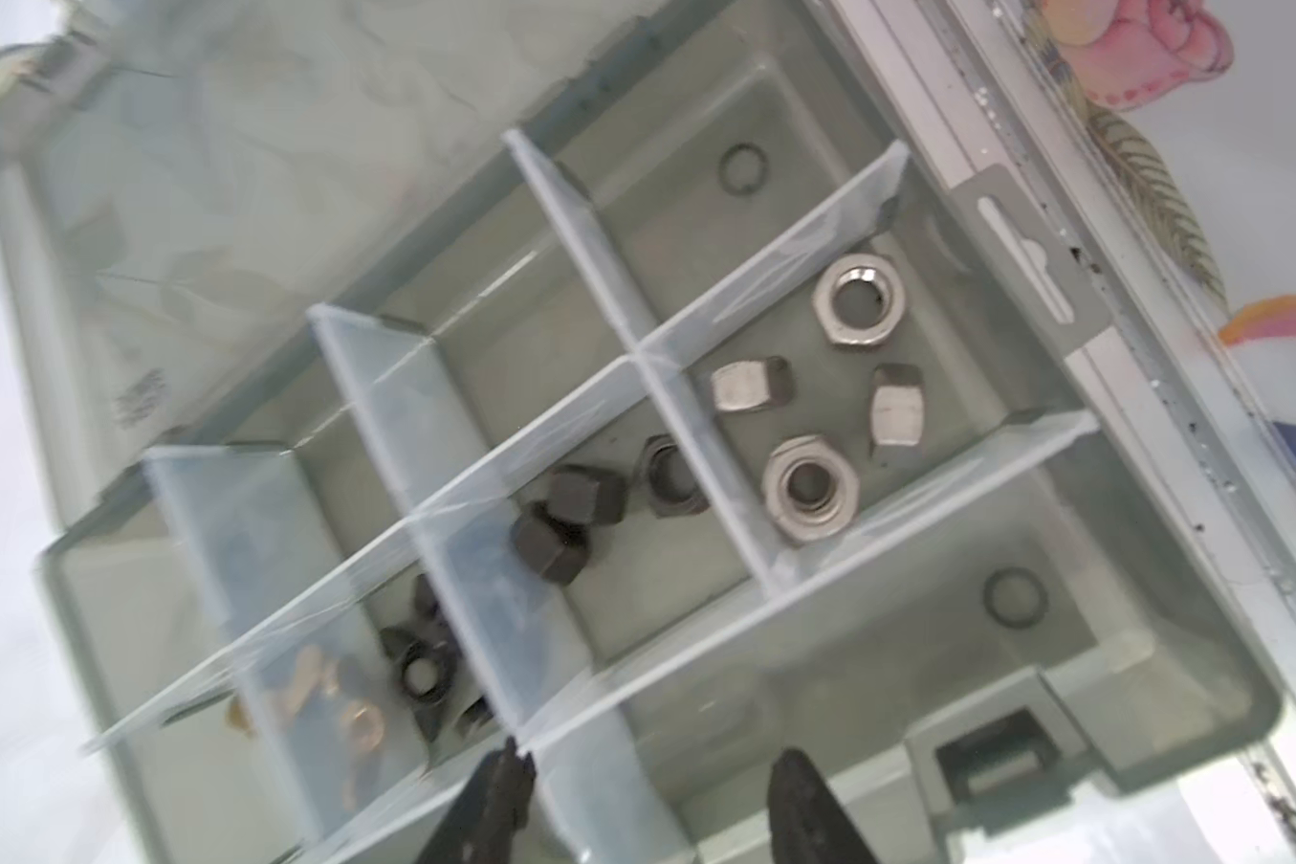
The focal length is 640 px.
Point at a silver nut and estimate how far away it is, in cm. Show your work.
Pixel: (863, 286)
Edges: (813, 299), (906, 299)
Size in pixels = 906 − 813 = 93 px
Physical size ≈ 2.5 cm
Distance from the camera = focal length × physical size / size in pixels = 640 × 2.5 / 93 = 17.2 cm
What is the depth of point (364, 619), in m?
0.234
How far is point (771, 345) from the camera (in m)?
0.198
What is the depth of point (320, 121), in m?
0.246
